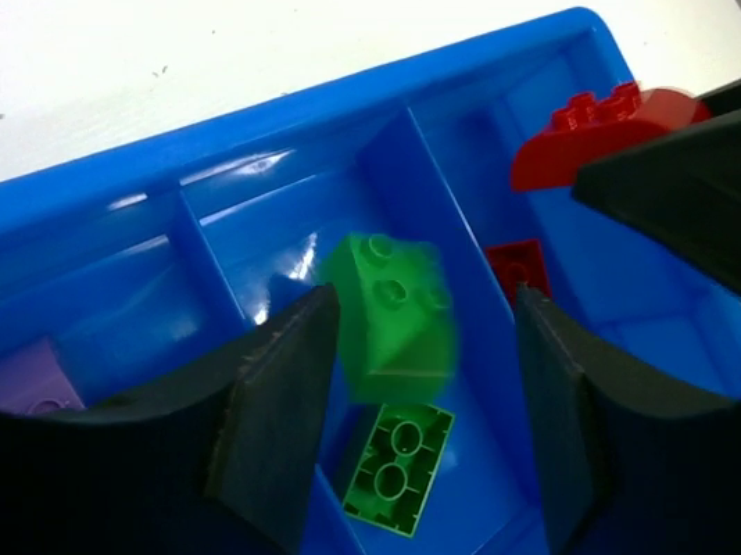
(1) Suppose the robot spins its wrist half a turn around the camera's viewing axis. Would the green brick near 396,321 then appear left or right of the purple brick near 35,386?
Solution: Left
(2) Which side of the gripper, left or right, faces toward the purple brick near 35,386 in the camera image?
Solution: Left
